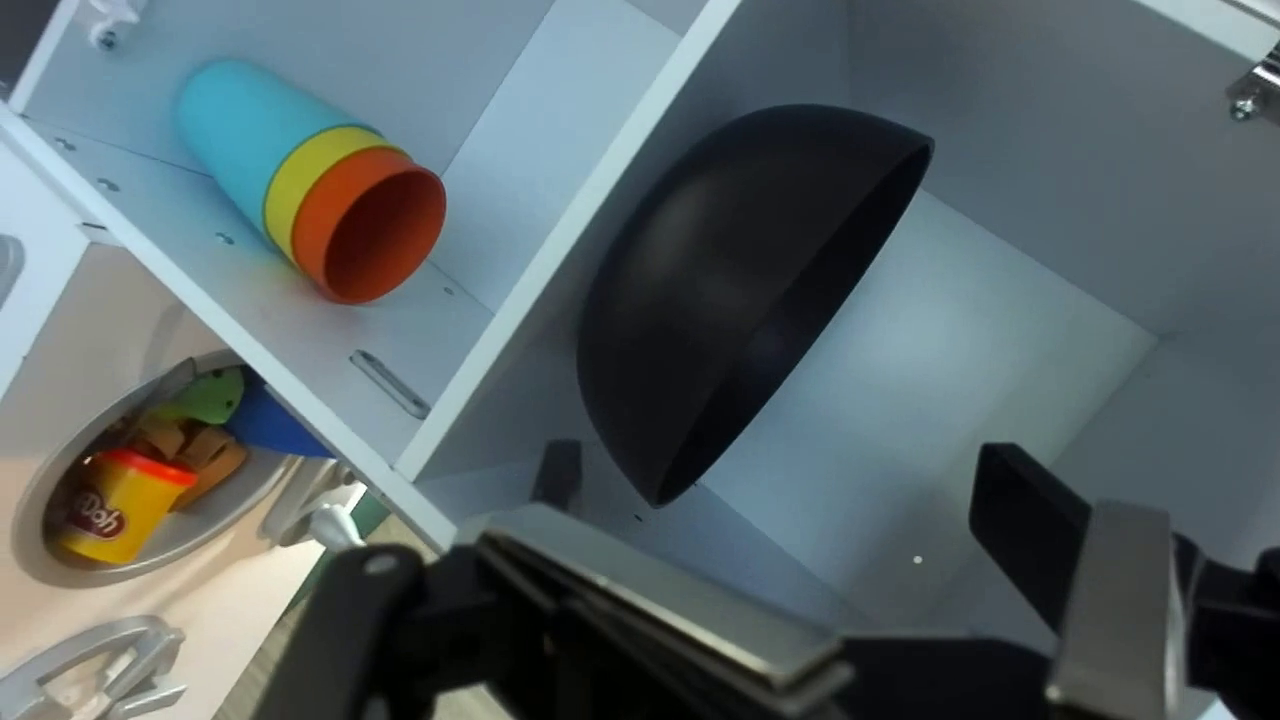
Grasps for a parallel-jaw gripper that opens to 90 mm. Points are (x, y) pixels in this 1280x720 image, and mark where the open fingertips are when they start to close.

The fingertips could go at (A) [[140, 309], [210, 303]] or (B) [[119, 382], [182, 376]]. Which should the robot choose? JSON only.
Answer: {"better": "B", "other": "misses"}

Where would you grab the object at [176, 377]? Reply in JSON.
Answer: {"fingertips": [[86, 397], [203, 380]]}

